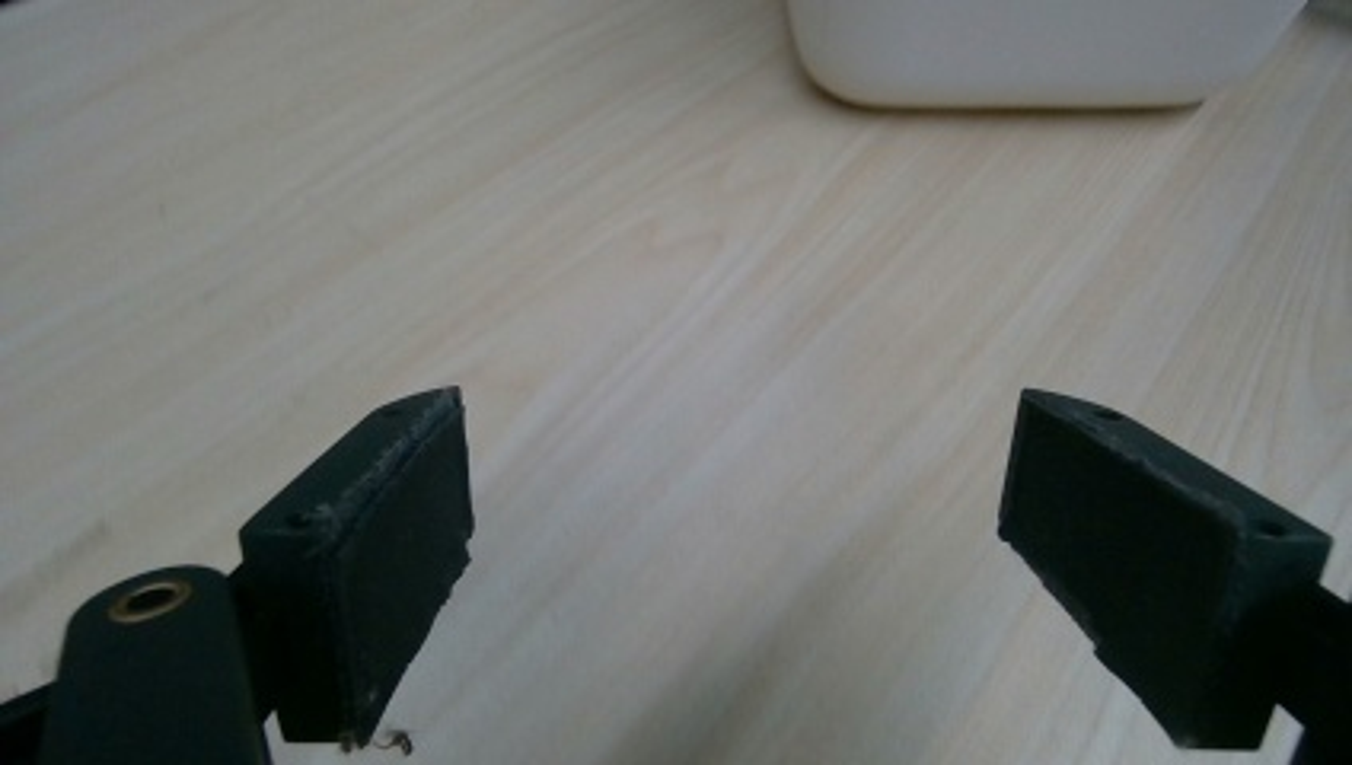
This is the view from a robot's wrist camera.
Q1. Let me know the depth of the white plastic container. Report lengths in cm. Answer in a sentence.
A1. Seen from the camera, the white plastic container lies at a depth of 23.5 cm.

